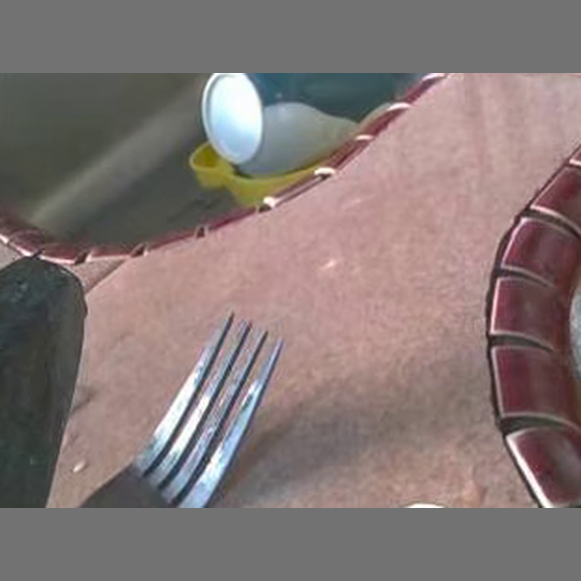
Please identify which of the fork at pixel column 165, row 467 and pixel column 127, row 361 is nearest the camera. The fork at pixel column 165, row 467
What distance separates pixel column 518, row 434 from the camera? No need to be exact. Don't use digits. Fourteen centimetres
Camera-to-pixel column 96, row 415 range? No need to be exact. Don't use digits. Eighteen centimetres
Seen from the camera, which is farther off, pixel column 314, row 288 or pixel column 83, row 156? Pixel column 83, row 156
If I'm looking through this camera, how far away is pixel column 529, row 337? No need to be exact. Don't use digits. Sixteen centimetres
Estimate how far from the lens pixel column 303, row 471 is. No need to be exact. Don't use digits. Fifteen centimetres
